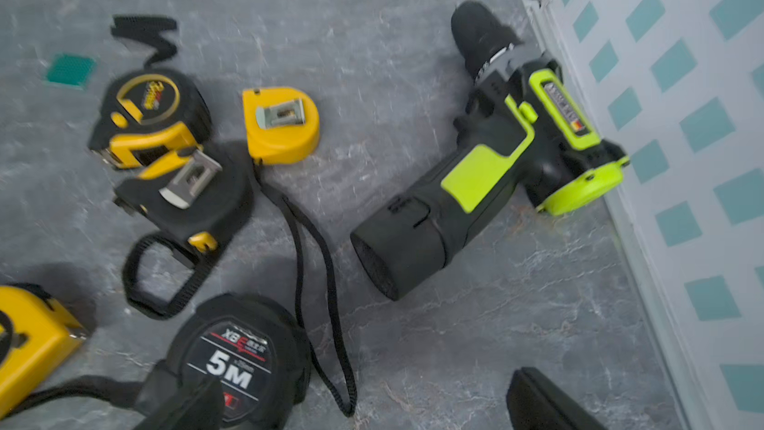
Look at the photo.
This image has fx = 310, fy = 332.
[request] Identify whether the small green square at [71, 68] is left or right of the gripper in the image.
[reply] left
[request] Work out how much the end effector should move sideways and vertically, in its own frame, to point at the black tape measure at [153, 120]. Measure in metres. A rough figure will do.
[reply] left 0.14 metres; up 0.05 metres
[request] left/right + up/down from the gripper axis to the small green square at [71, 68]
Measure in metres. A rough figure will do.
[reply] left 0.24 metres; up 0.08 metres
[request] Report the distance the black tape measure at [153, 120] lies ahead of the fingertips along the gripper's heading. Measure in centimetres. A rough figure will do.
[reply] 14 centimetres
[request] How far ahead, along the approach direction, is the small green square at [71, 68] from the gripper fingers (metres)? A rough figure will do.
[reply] 0.21 metres
